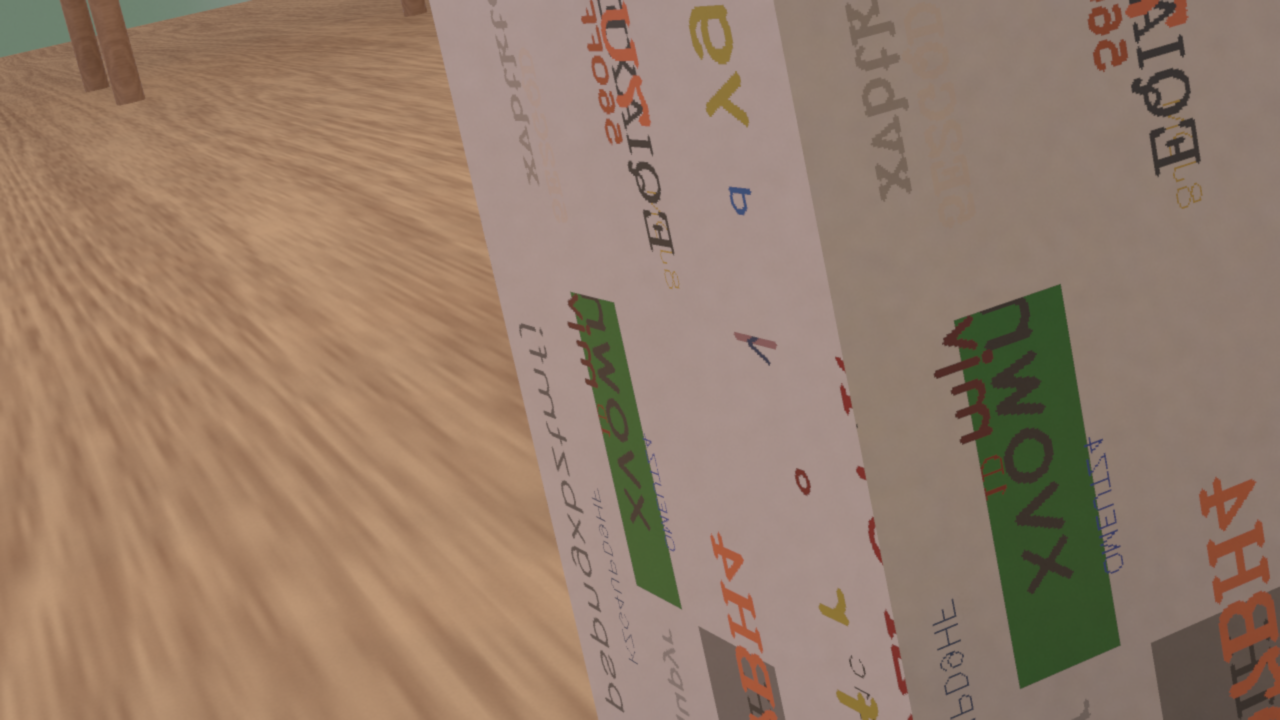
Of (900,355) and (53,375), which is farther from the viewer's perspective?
(53,375)

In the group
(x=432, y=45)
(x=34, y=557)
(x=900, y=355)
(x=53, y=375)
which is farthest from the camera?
(x=432, y=45)

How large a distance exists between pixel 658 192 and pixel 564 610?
0.447 ft

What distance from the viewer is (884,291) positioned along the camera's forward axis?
192 millimetres

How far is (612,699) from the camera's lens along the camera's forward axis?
0.281 metres

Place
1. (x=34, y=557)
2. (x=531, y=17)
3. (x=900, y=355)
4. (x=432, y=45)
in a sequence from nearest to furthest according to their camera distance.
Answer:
(x=900, y=355) → (x=531, y=17) → (x=34, y=557) → (x=432, y=45)

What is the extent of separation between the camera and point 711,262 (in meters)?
0.211

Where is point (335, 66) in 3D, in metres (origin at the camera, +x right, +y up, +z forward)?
(-0.272, 0.263, 1.792)

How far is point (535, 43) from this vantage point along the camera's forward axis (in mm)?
236

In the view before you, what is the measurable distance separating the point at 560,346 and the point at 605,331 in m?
0.017

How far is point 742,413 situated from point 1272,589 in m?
0.061

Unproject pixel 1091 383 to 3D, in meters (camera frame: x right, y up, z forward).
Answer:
(0.046, -0.002, 0.204)

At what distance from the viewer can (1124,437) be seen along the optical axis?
20.7 centimetres

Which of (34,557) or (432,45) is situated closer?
(34,557)

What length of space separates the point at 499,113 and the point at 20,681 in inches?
6.70

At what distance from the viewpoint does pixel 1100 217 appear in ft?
0.663

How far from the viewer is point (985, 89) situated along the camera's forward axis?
0.194 metres

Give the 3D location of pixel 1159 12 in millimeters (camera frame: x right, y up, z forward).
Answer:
(52, 35, 202)

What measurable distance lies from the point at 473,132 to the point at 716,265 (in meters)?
0.065

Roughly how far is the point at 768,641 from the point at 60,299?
2.049ft

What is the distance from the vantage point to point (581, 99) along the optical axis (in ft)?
0.751

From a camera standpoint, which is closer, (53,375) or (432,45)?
(53,375)

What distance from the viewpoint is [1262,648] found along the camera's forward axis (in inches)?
8.63
